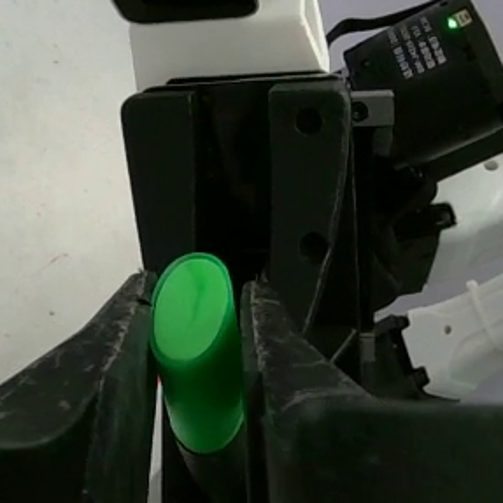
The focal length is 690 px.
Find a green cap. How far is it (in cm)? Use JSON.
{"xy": [195, 333], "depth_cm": 12.1}
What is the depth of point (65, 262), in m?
0.496
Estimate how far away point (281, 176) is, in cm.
18.1
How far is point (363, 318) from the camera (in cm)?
21.8
